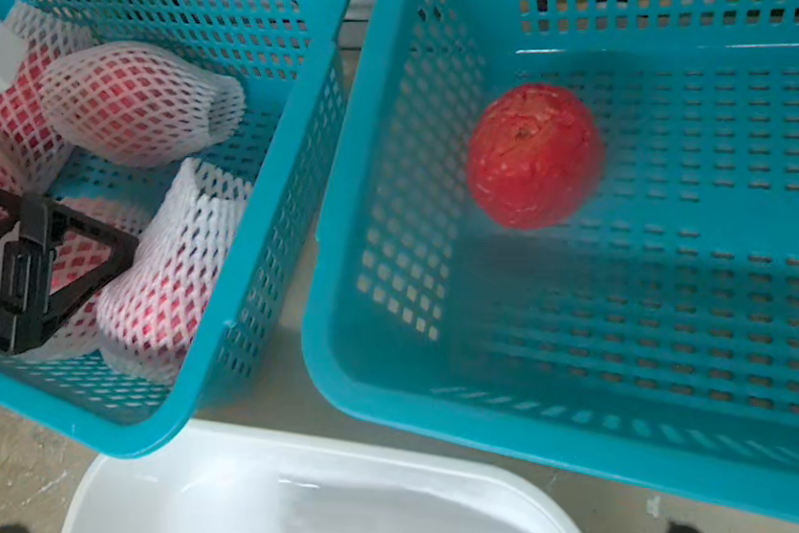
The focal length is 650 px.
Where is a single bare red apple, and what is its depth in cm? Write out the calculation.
Pixel: (533, 158)
Endpoints: (486, 110), (582, 206)
Apparent span = sqrt((582 - 486)^2 + (206 - 110)^2) = 136 px
Physical span ≈ 6.4 cm
Depth = focal length * physical span / apparent span = 650 * 6.4 / 136 = 30.6 cm
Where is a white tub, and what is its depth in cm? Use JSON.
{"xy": [110, 521], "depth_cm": 32.5}
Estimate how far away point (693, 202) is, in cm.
33.0
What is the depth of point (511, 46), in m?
0.393
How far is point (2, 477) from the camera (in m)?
0.414
